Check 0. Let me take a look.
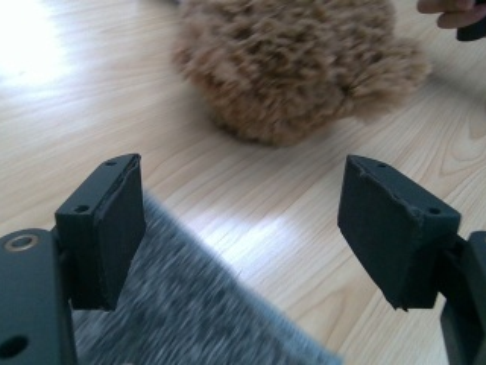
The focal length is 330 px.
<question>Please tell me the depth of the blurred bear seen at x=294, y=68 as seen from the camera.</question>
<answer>19.8 centimetres</answer>
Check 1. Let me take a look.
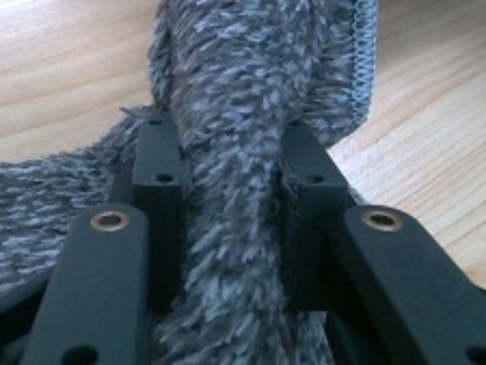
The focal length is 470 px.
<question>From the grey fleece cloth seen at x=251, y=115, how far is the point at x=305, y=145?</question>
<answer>1.3 centimetres</answer>
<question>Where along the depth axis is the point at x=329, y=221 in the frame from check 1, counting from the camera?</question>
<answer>8.6 centimetres</answer>
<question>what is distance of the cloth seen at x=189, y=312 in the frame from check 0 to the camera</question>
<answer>15.5 centimetres</answer>
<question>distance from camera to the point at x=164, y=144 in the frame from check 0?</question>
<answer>22.0 centimetres</answer>
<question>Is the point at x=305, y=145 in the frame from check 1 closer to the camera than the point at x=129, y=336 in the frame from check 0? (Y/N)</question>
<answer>Y</answer>
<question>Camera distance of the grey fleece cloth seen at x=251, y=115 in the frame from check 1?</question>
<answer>9.5 centimetres</answer>
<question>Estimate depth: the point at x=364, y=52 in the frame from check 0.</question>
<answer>21.1 centimetres</answer>
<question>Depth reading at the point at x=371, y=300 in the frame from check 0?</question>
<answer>18.0 centimetres</answer>
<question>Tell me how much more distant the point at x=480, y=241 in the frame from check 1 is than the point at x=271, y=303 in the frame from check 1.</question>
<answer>8.5 centimetres</answer>
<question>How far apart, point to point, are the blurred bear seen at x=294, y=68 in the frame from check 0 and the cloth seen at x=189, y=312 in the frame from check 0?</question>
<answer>14.7 centimetres</answer>
